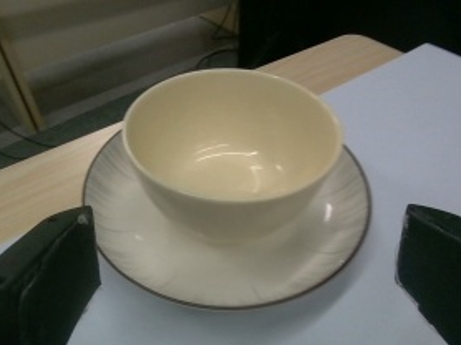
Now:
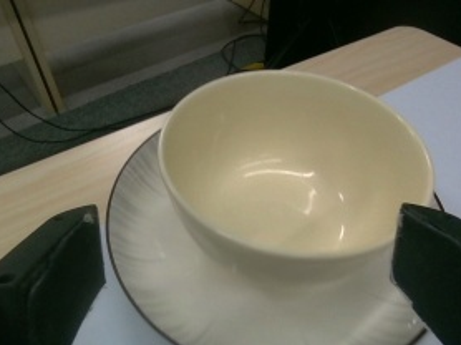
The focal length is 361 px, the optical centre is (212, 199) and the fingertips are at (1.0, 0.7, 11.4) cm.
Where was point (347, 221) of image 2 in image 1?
[286, 188]
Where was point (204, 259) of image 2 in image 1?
[171, 228]
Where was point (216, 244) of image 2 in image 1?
[180, 206]
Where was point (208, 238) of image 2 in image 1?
[172, 202]
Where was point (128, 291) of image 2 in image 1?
[105, 251]
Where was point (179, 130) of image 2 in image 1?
[141, 119]
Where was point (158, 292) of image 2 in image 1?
[131, 254]
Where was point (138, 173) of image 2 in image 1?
[110, 160]
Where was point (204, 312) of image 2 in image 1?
[171, 267]
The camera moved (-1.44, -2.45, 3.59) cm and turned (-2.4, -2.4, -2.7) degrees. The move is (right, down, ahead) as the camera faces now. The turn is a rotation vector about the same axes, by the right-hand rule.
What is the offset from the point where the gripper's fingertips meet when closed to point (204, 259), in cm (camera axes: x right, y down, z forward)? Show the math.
In image 1: (171, 228)
Lens distortion: small
Without the rotation = (171, 228) rotated by (2.4, 2.4, 2.7) degrees = (185, 211)
Parallax in y = 211 - 259 = -48 px
Pixels from centre = 211 - 199 = 12 px
Depth = (focal length * move down - pixels from centre * move ahead) / parallax = (361 * (-2.45) - 12 * 3.59) / (-48) = (-884.45 - 43.08) / (-48) = -927.53 / (-48) = 19.3 cm
Right of the camera = (x - centre x) * depth / focal length = (204 - 212) * 19.3 / 361 = -0.4 cm
Down from the camera = (y - centre y) * depth / focal length = (259 - 199) * 19.3 / 361 = 3.2 cm
From the fingertips = (right, down, depth) - fingertips = (-0.4, 3.2, 19.3) - (1.0, 0.7, 11.4) = (-1.4, 2.5, 7.9) cm
Is that point where the fingertips would close? no
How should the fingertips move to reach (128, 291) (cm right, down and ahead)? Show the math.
In image 1: (105, 251)
Lens distortion: small
Without the rotation = (105, 251) rotated by (2.4, 2.4, 2.7) degrees = (120, 230)
Parallax in y = 230 - 291 = -61 px
Pixels from centre = 230 - 199 = 31 px
Depth = (focal length * move down - pixels from centre * move ahead) / parallax = (361 * (-2.45) - 31 * 3.59) / (-61) = (-884.45 - 111.29) / (-61) = -995.74 / (-61) = 16.3 cm
Right of the camera = (x - centre x) * depth / focal length = (128 - 212) * 16.3 / 361 = -3.8 cm
Down from the camera = (y - centre y) * depth / focal length = (291 - 199) * 16.3 / 361 = 4.2 cm
From the fingertips = (right, down, depth) - fingertips = (-3.8, 4.2, 16.3) - (1.0, 0.7, 11.4) = (-4.8, 3.5, 4.9) cm
Is that point where the fingertips would close? no
